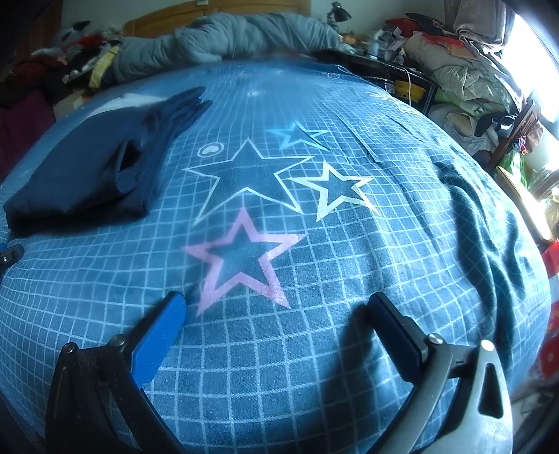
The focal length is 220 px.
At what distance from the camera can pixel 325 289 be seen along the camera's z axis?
108 mm

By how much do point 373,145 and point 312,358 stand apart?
0.731 ft

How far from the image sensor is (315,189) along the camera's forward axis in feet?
0.52

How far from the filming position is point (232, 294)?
0.343 feet

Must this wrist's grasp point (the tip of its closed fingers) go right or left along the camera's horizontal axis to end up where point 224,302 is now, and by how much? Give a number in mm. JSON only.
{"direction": "left", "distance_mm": 28}

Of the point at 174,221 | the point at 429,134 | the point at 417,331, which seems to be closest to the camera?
the point at 417,331

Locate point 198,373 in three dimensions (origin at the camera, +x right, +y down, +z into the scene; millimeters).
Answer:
(-36, 63, 77)

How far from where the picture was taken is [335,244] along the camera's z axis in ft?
0.42

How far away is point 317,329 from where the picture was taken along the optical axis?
94 millimetres

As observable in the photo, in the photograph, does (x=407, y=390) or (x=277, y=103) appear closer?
(x=407, y=390)

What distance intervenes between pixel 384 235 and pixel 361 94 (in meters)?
0.41

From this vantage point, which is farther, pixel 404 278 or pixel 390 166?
pixel 390 166

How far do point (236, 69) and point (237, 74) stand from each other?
141mm

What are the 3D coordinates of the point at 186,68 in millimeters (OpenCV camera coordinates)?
(-447, -797, 744)

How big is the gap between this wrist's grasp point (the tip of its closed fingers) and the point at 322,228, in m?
0.05

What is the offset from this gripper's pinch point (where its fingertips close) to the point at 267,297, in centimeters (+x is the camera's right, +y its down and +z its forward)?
(-0.7, -0.5, -2.5)

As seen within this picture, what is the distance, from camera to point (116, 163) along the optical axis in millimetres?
110

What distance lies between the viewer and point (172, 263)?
0.12 metres

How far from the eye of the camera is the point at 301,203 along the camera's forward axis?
148 mm

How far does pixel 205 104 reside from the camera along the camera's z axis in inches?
11.68

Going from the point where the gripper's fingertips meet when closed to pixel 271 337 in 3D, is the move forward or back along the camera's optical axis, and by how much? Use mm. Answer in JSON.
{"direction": "back", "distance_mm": 38}

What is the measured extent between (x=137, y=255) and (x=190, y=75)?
2.608 ft

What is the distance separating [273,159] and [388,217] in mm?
108

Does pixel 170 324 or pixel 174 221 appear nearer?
pixel 170 324

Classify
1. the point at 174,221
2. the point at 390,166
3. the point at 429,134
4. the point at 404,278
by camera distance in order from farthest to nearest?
the point at 429,134
the point at 390,166
the point at 174,221
the point at 404,278

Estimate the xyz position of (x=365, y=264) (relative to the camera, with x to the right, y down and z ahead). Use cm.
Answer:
(5.1, 1.8, 11.8)

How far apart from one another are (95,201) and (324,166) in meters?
0.19
